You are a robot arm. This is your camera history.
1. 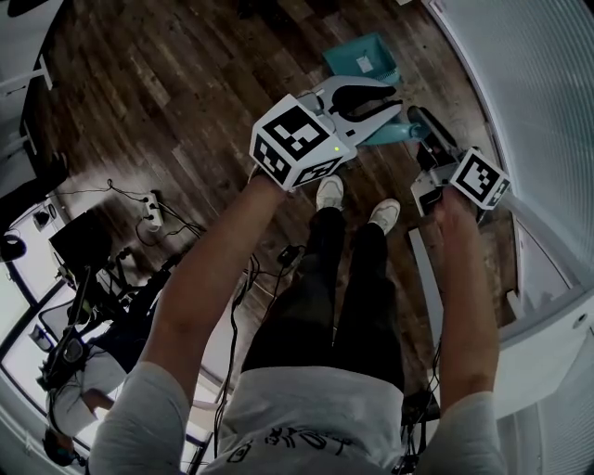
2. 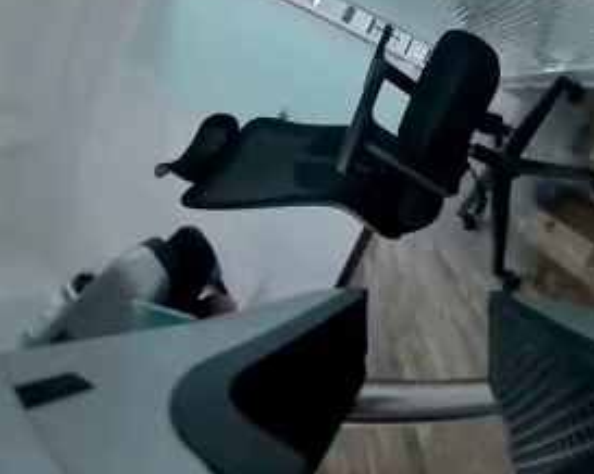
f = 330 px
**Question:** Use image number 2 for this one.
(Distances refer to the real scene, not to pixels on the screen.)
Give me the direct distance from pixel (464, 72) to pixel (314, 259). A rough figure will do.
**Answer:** Roughly 241 cm.

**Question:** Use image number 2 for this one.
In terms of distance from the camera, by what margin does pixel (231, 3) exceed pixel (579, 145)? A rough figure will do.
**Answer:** Pixel (231, 3) is farther by 149 cm.

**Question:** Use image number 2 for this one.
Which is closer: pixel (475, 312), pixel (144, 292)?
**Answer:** That's pixel (144, 292).

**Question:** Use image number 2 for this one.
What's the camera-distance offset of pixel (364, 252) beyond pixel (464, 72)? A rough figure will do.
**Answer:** Roughly 221 cm farther from the camera.

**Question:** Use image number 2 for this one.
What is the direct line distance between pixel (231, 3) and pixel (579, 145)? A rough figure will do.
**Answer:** 254 cm or so.

